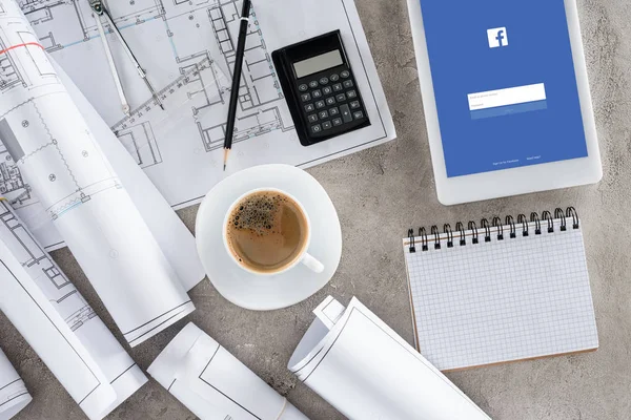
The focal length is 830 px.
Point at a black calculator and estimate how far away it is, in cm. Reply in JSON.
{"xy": [320, 88], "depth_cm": 87.0}
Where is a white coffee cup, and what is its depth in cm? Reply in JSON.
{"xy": [297, 259], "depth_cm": 80.6}
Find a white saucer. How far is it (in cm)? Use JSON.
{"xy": [275, 284], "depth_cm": 84.1}
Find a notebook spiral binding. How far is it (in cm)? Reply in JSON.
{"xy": [496, 226], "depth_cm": 89.6}
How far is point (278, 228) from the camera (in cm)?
82.7
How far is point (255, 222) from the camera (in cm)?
82.5
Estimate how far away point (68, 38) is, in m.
0.883
